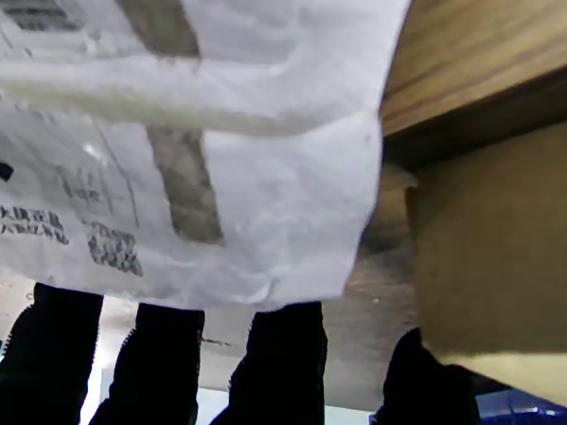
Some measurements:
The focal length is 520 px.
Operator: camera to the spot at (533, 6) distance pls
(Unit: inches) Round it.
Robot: 3
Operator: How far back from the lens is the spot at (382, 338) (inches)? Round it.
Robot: 9
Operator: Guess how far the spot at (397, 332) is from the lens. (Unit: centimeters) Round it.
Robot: 22
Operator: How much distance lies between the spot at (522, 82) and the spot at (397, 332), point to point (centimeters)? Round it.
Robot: 16
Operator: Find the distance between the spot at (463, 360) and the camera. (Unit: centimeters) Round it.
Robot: 9
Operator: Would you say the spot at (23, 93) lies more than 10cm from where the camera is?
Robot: No.
